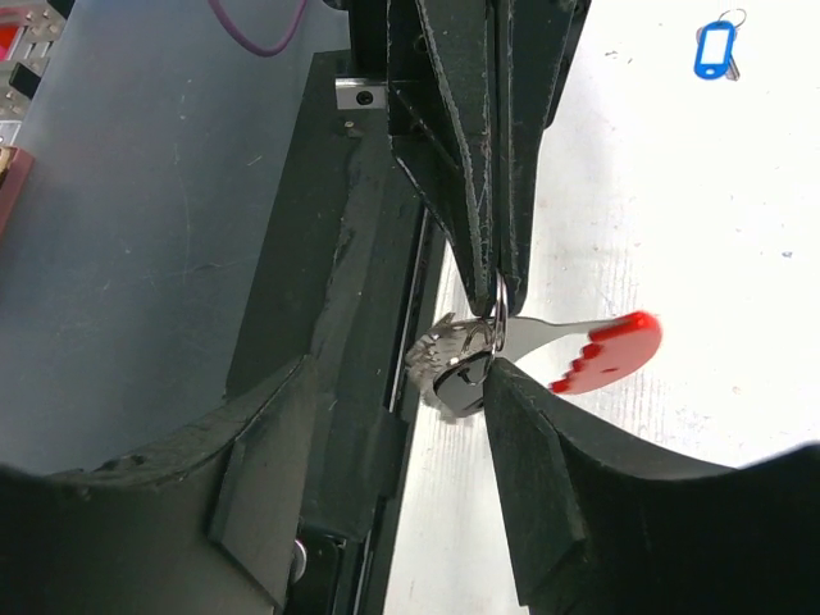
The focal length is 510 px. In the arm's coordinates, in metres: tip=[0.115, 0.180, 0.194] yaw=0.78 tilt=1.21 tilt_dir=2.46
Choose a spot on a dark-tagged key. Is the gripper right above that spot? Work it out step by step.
Dark-tagged key: pixel (459, 382)
Spot straight below the gripper: (408, 377)
Offset right in the image: about 0.017 m
Offset up in the image: about -0.003 m
Image right, in the arm's axes = (cos(yaw), sin(yaw)) = (cos(0.78), sin(0.78)) = (0.711, 0.703)
Image up, in the arm's axes = (-sin(yaw), cos(yaw)) = (-0.703, 0.711)
Move = offset right * image right + offset up * image up = 0.017 * (0.711, 0.703) + (-0.003) * (-0.703, 0.711) = (0.014, 0.010) m
Goal = tip + move = (0.115, 0.180) + (0.014, 0.010) = (0.129, 0.190) m
Length of the move = sqrt(0.014^2 + 0.010^2) = 0.017 m
Lined up (within 0.02 m)? 0.017 < 0.02, so yes
